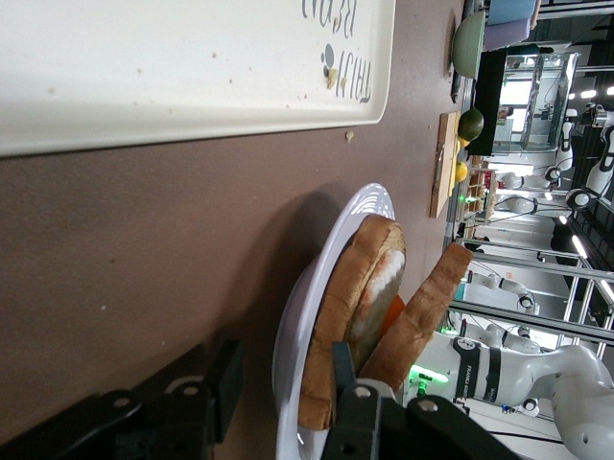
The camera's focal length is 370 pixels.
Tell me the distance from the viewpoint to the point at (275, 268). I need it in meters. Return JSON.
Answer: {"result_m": 0.204}
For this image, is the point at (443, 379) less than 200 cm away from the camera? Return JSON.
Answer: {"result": true}
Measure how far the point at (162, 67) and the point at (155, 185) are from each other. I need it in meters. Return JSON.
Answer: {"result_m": 0.036}
